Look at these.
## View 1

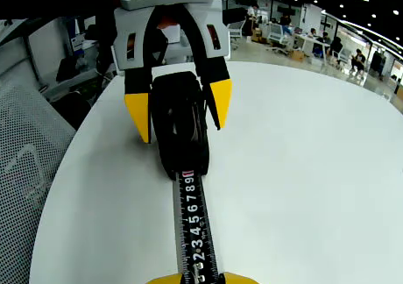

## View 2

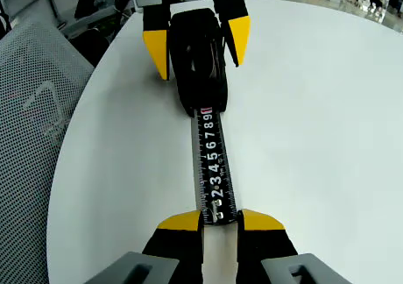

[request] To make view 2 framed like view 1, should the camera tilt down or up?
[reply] up
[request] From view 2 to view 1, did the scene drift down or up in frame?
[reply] down
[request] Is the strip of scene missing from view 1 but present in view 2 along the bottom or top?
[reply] bottom
